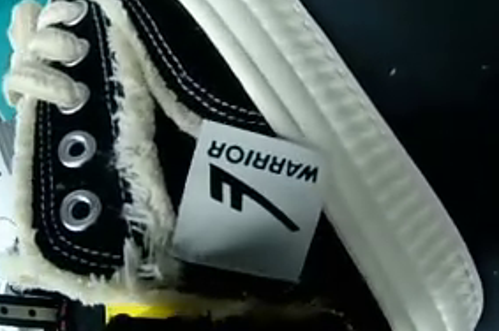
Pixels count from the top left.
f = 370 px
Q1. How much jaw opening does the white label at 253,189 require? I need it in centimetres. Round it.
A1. Roughly 4 centimetres

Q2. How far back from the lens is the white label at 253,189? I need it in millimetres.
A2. Roughly 94 millimetres

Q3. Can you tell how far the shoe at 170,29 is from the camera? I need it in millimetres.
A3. Roughly 113 millimetres

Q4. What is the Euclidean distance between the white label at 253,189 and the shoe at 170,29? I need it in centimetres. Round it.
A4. Roughly 6 centimetres

